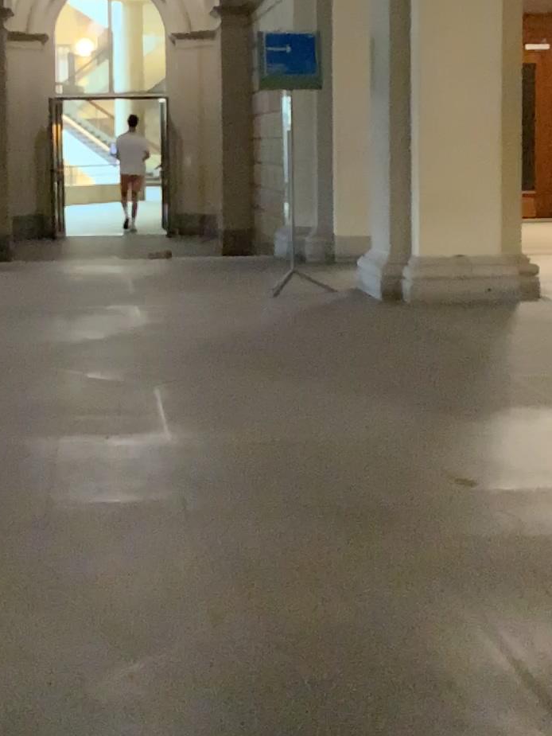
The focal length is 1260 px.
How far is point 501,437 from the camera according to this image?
4.56m

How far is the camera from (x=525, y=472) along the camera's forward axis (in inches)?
162

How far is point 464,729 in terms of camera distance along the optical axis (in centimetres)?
242

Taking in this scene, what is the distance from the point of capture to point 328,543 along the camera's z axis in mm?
3426

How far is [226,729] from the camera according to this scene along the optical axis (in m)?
2.40

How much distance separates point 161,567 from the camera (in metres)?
3.23

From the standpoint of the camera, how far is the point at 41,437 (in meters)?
4.53

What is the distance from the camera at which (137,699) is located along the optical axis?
2.52 m
